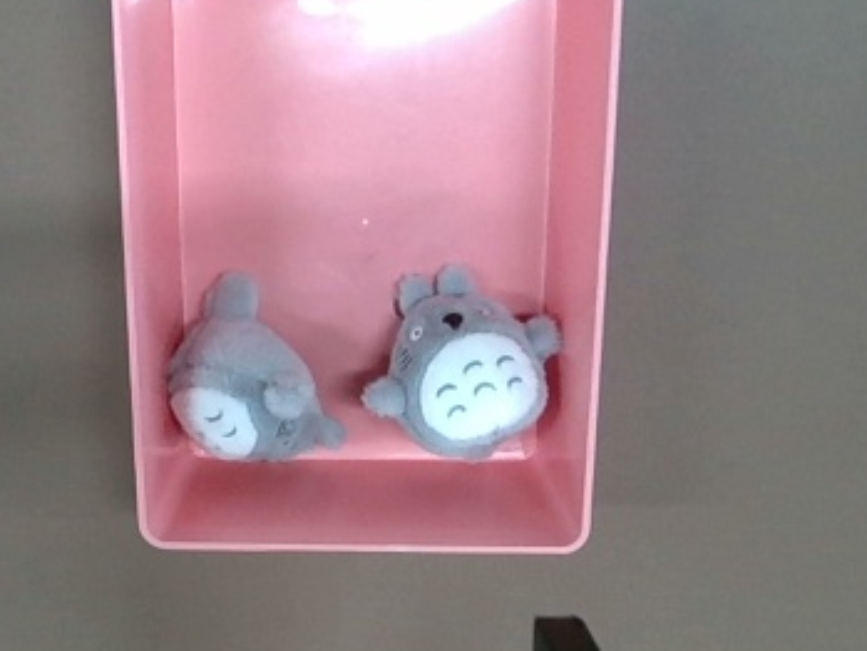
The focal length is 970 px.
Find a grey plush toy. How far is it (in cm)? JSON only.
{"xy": [465, 383], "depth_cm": 52.1}
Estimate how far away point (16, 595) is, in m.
0.637
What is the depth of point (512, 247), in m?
0.572
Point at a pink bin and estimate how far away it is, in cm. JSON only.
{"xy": [366, 103], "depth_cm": 55.6}
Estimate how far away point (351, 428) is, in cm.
60.4
